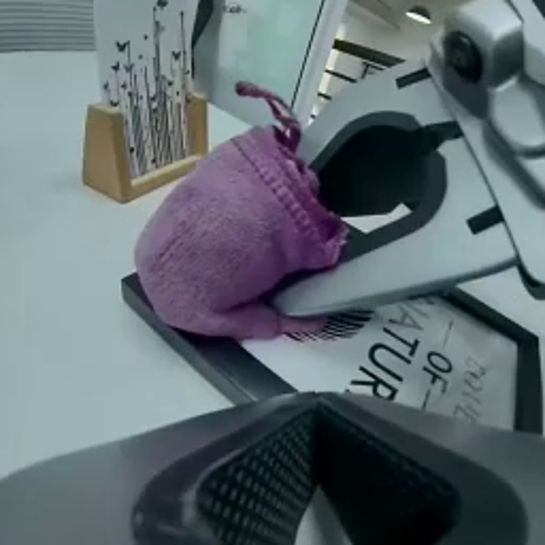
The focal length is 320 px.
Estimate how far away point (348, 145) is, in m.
0.144
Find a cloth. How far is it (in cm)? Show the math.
Position in the image: (241, 241)
Opposite edges: (157, 209), (336, 214)
Size in the image = √((336 - 157)² + (214 - 209)²) = 179 px
Actual size ≈ 7.1 cm
Depth = focal length × actual size / size in the image = 320 × 7.1 / 179 = 12.7 cm
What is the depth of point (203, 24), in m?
2.379
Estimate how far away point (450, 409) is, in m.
0.131
